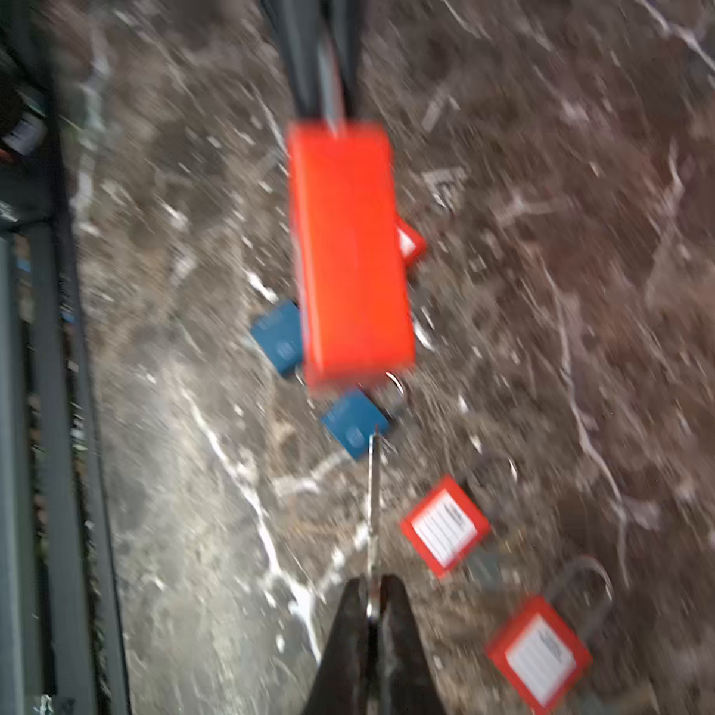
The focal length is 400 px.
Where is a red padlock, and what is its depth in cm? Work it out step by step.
Pixel: (538, 653)
Edges: (512, 684), (610, 581)
Apparent span = √((610 - 512)² + (684 - 581)²) = 142 px
Physical span ≈ 8.9 cm
Distance = focal length · physical span / apparent span = 400 · 8.9 / 142 = 25.1 cm
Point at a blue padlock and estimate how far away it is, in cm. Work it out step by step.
Pixel: (356, 418)
Edges: (338, 440), (374, 404)
Apparent span = √((374 - 338)² + (440 - 404)²) = 51 px
Physical span ≈ 3.4 cm
Distance = focal length · physical span / apparent span = 400 · 3.4 / 51 = 26.7 cm
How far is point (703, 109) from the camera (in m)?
0.383
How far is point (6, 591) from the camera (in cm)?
25.7
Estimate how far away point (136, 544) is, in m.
0.269
